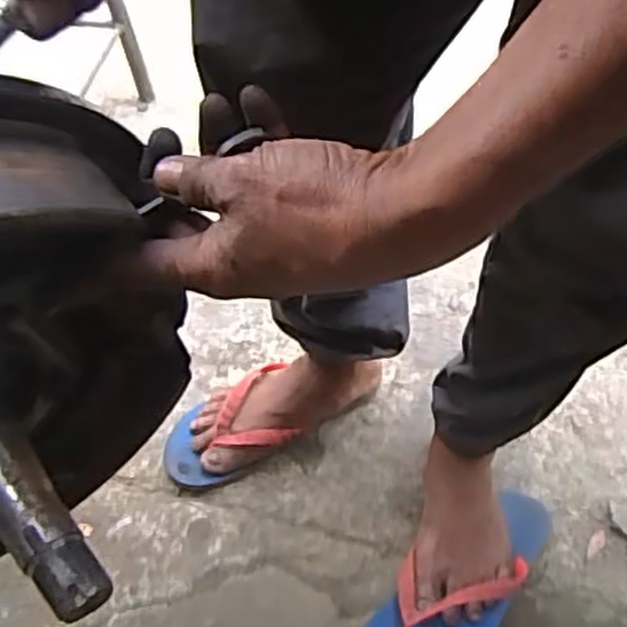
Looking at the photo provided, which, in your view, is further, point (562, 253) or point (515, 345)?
point (515, 345)

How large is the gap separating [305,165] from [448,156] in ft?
0.182

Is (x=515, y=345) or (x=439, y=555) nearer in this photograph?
(x=515, y=345)

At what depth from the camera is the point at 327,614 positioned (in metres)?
0.801

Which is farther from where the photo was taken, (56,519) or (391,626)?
(391,626)

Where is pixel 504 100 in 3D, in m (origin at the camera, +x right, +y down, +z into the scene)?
(0.068, -0.075, 0.288)

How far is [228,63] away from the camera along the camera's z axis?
1.892 ft

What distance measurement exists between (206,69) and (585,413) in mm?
606

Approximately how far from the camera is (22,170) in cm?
33.1

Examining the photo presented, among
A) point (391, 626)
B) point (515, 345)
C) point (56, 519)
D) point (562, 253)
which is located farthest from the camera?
point (391, 626)

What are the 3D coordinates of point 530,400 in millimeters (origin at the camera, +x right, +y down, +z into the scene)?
(198, 80, 732)

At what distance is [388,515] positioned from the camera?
876mm

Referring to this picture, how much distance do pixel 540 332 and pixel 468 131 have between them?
0.401 metres

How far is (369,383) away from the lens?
0.947 meters

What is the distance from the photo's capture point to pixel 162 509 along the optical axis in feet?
2.894

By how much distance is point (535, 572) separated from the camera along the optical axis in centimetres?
82.3

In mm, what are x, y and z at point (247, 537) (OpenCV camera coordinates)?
(-70, 239, 859)

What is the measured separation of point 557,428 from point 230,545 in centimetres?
39.7

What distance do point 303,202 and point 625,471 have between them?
0.713 metres

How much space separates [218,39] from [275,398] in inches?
17.41

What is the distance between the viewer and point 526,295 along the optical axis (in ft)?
1.994

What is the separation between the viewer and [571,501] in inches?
34.52

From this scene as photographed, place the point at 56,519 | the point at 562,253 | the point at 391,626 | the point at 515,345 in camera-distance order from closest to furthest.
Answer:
the point at 56,519 < the point at 562,253 < the point at 515,345 < the point at 391,626
